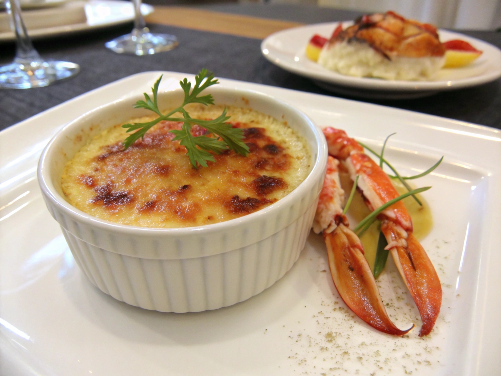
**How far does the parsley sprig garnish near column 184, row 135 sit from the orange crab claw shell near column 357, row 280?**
approximately 3.4 inches

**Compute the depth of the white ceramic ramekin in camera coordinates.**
approximately 6.1 inches

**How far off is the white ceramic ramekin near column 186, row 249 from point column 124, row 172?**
approximately 2.2 inches

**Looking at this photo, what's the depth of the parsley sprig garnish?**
approximately 7.6 inches

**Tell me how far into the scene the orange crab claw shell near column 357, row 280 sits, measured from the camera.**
approximately 7.0 inches

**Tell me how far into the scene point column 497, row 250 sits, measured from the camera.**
approximately 7.2 inches

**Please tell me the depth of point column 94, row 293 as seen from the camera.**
approximately 7.1 inches

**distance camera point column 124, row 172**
approximately 7.7 inches

